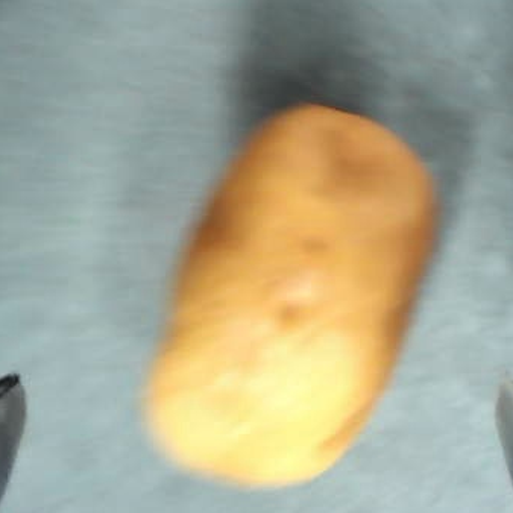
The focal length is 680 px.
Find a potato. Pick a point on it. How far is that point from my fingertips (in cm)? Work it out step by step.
Where the fingertips would meet: at (274, 393), depth ≈ 13.4 cm
Potato: at (296, 298), depth ≈ 14.8 cm
Ahead = object depth - fingertip depth = 14.8 - 13.4 = 1.4 cm
Right of the fingertips ≈ 0.5 cm
Down from the fingertips ≈ -1.8 cm
Total distance = √(ahead² + right² + down²) = √(1.4² + 0.5² + (-1.8)²) = 2.3 cm
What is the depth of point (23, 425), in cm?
12.5
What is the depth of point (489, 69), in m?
0.181
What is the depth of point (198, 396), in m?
0.154
